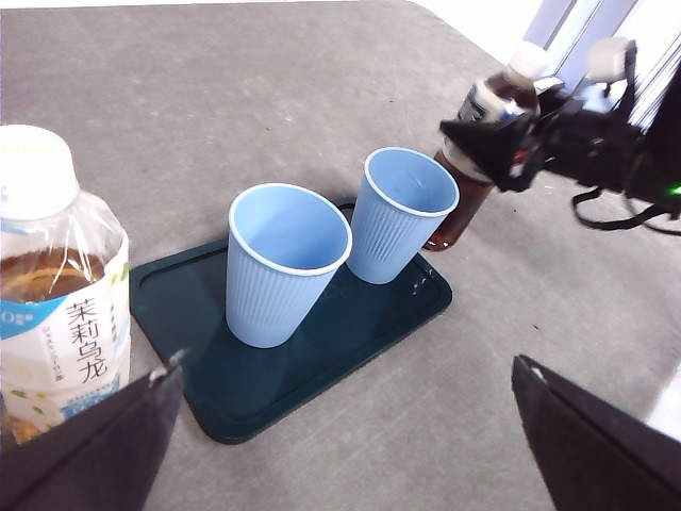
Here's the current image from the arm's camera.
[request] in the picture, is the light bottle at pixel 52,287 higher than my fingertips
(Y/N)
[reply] Y.
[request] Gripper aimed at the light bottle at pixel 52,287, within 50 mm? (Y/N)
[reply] N
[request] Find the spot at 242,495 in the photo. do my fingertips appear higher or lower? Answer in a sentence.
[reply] In the photo, the fingertips appear higher than the spot at 242,495.
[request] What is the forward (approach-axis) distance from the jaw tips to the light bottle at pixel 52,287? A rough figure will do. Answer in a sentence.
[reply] The along-axis distance from the fingertips to the light bottle at pixel 52,287 works out to 6 cm.
